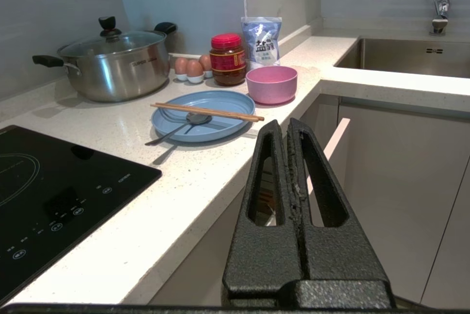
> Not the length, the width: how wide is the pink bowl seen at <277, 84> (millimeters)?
It's about 107 mm across.
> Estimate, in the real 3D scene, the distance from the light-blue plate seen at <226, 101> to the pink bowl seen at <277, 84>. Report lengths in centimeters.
I get 12.6 cm.
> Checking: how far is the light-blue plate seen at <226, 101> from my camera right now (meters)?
Maybe 0.700 m.
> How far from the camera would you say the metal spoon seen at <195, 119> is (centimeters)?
Depth: 61.5 cm.
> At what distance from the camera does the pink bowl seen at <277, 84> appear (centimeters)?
Somewhere near 65.2 cm.
